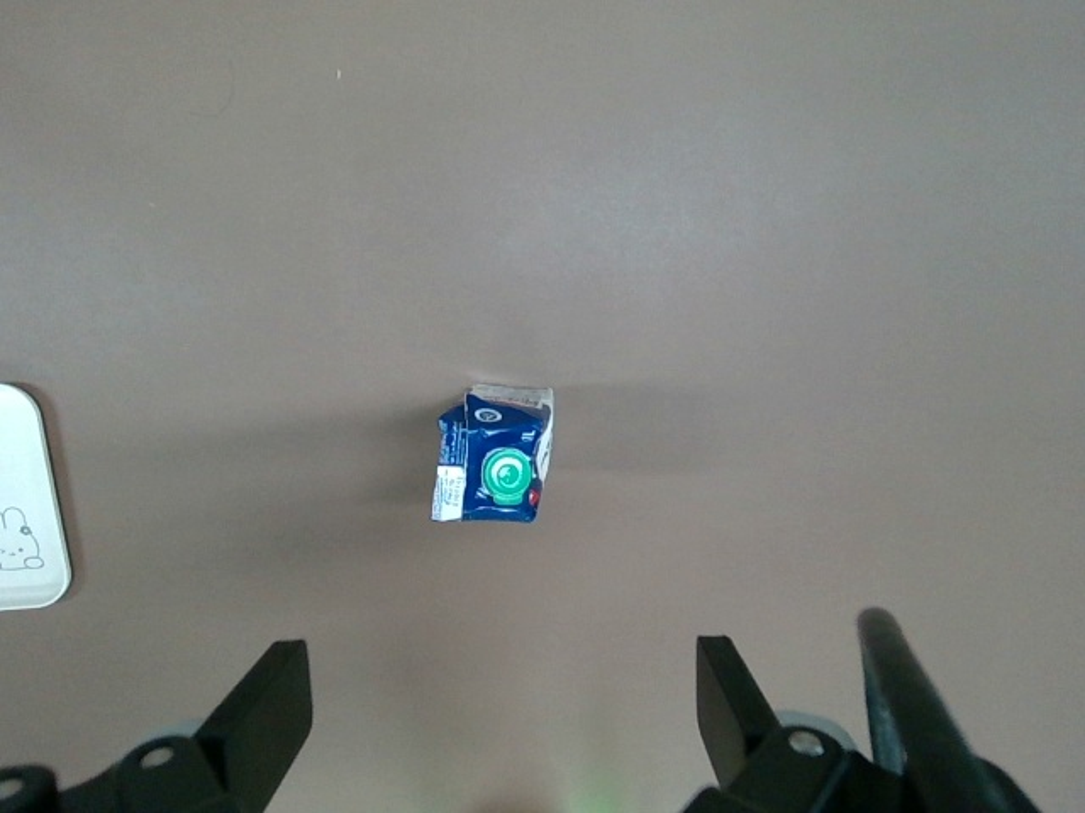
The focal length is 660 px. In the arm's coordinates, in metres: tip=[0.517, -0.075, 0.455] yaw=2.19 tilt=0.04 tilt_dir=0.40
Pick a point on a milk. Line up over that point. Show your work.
Milk: pixel (494, 458)
Where the gripper would land: (529, 436)
Gap right in the image ≈ -0.022 m
Gap up in the image ≈ -0.012 m
Image right, in the arm's axes = (cos(yaw), sin(yaw)) = (cos(2.19), sin(2.19)) = (-0.580, 0.814)
Image up, in the arm's axes = (-sin(yaw), cos(yaw)) = (-0.814, -0.580)
Move = gap right × image right + gap up × image up = -0.022 × (-0.580, 0.814) + (-0.012) × (-0.814, -0.580) = (0.023, -0.011) m
New position = tip + move = (0.517, -0.075) + (0.023, -0.011) = (0.540, -0.086) m
Distance to move = √(0.023² + (-0.011)²) = 0.025 m
Lined up already (within 0.02 m)? 0.025 ≥ 0.02, so no
